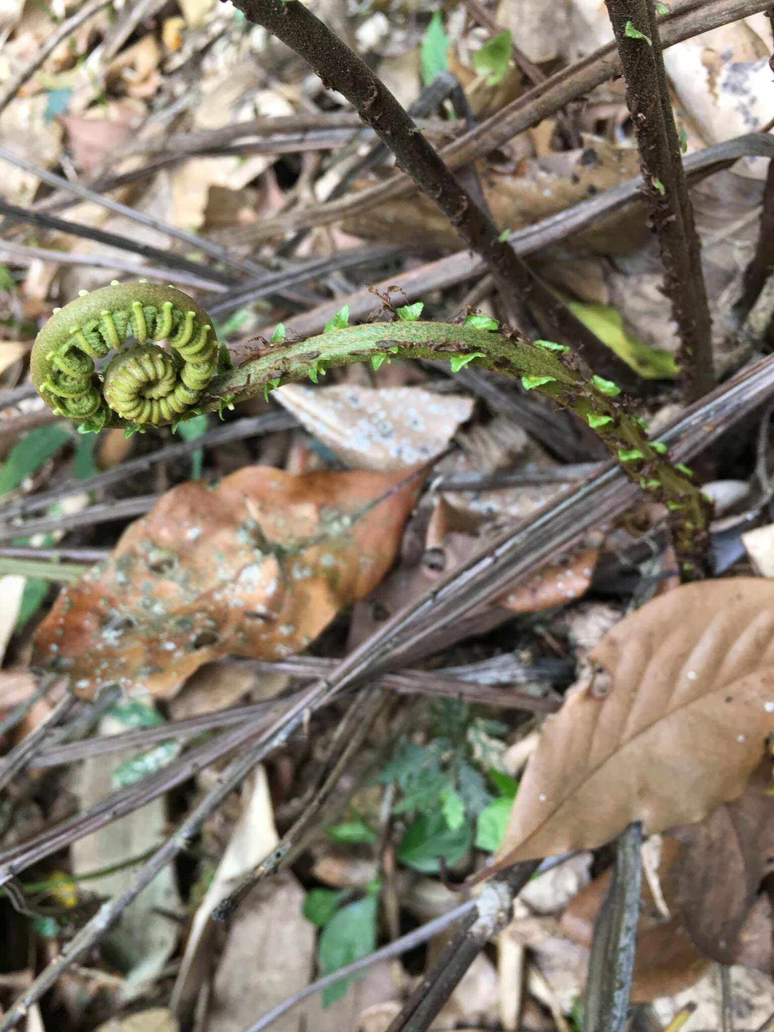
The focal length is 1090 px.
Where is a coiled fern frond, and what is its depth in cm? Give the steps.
Position in the image: (132, 366)
Endpoints: (31, 370), (217, 342)
Apparent size = sqrt((217 - 31)^2 + (370 - 342)^2) = 188 px
Real size ≈ 4.9 cm
Distance from the camera = focal length * real size / apparent size = 1090 * 4.9 / 188 = 28.4 cm
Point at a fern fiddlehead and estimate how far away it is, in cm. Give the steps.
Position in the image: (278, 364)
Endpoints: (41, 333), (686, 473)
Apparent size = sqrt((686 - 41)^2 + (473 - 333)^2) = 660 px
Real size ≈ 17.9 cm
Distance from the camera = focal length * real size / apparent size = 1090 * 17.9 / 660 = 29.6 cm
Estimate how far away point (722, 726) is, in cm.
39.7
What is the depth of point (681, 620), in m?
0.409
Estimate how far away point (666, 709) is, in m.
0.404
